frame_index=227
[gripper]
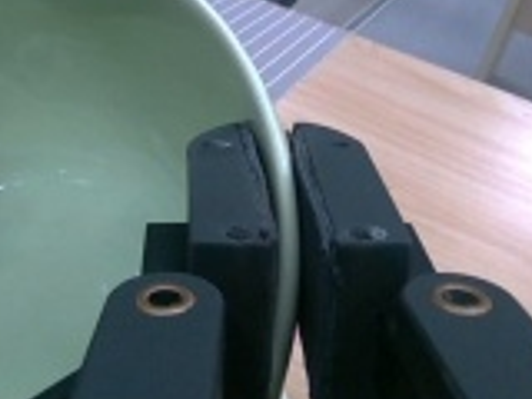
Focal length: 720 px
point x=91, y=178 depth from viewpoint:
15 centimetres.
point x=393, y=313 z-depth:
7 centimetres.
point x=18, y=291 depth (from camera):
15 centimetres.
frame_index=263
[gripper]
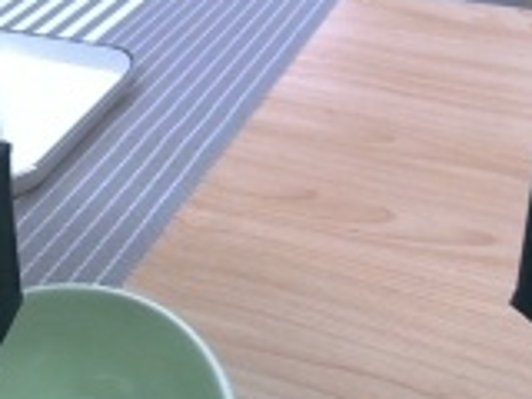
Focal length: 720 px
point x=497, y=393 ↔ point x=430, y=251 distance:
8 centimetres.
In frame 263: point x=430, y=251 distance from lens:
35 centimetres.
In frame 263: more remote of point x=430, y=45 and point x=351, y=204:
Point x=430, y=45.
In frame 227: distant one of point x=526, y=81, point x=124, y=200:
Point x=526, y=81.
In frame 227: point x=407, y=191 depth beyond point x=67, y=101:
26 centimetres.
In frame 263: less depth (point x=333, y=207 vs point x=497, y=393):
Point x=497, y=393.
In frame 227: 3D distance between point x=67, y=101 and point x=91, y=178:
2 centimetres.
